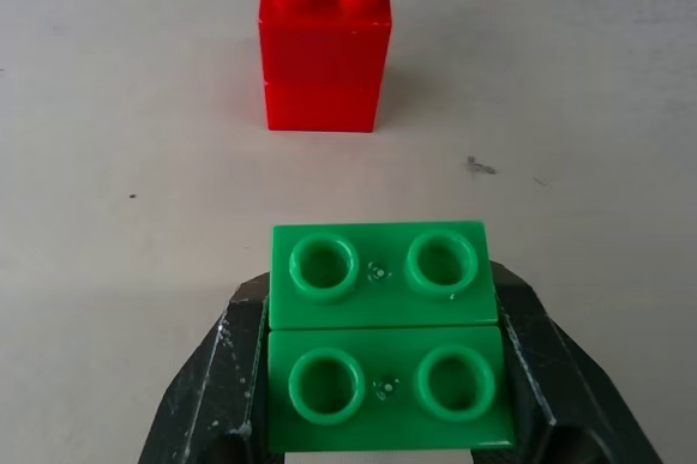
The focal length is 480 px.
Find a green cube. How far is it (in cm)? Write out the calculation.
Location: (419, 272)
Edge pixels: (271, 278), (490, 273)
Apparent size = sqrt((490 - 271)**2 + (278 - 273)**2) = 219 px
Real size ~ 3.3 cm
Depth = focal length * real size / apparent size = 480 * 3.3 / 219 = 7.2 cm
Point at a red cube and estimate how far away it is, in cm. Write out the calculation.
Location: (325, 12)
Edge pixels: (262, 47), (386, 47)
Apparent size = 386 - 262 = 124 px
Real size ~ 3.0 cm
Depth = focal length * real size / apparent size = 480 * 3.0 / 124 = 11.6 cm
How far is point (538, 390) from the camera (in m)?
0.060
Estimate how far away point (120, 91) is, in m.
0.145
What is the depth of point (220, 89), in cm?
14.6
